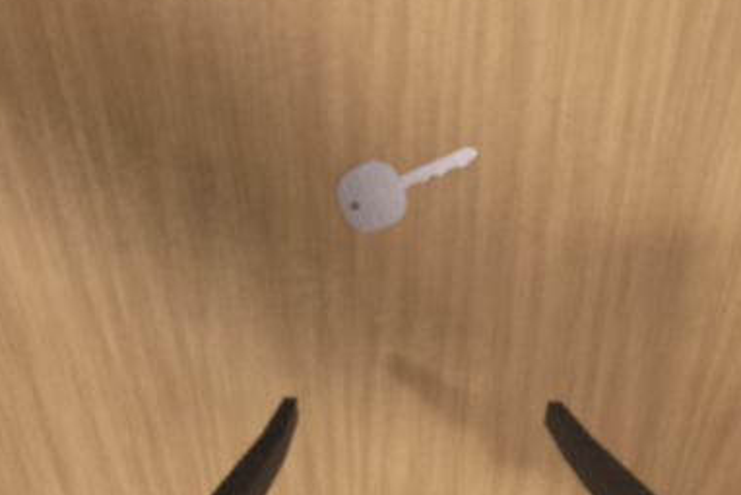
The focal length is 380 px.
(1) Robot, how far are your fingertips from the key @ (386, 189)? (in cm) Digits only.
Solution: 9.0
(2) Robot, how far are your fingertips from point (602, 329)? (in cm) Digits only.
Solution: 11.1
